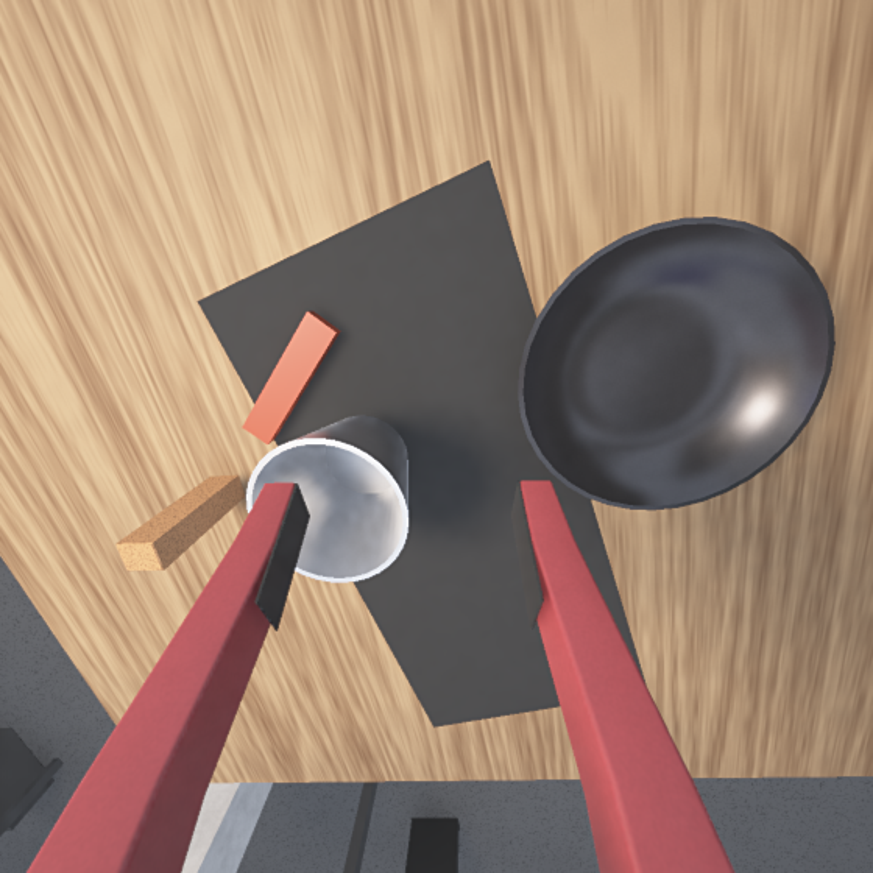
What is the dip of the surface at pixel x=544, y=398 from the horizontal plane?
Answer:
Approximately 38°
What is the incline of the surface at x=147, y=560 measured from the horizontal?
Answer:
Approximately 0°
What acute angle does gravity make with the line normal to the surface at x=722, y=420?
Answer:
Approximately 29°
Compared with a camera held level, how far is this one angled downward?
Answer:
Approximately 68°
